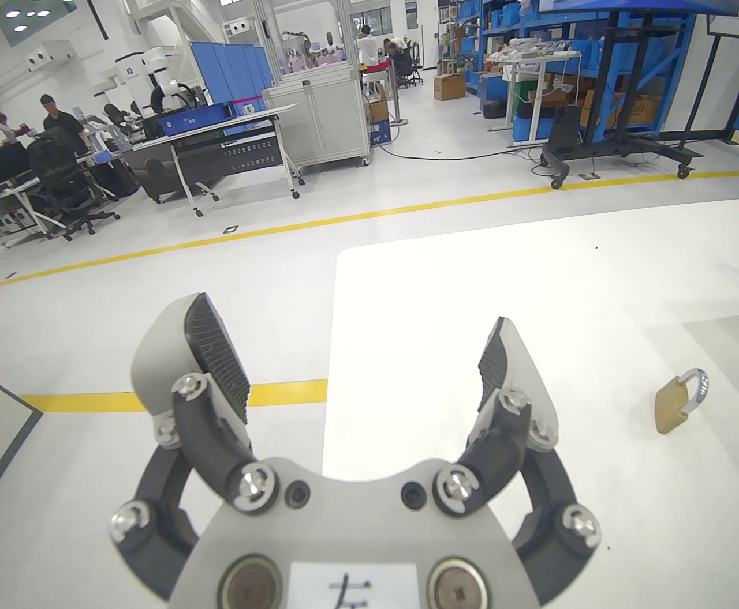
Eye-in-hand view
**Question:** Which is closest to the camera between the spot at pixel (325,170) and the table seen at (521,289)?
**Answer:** The table seen at (521,289)

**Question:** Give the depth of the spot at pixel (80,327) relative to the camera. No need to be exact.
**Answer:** 1.8 meters

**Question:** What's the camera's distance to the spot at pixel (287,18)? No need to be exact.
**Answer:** 2.4 meters

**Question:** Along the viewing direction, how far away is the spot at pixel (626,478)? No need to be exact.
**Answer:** 0.2 meters

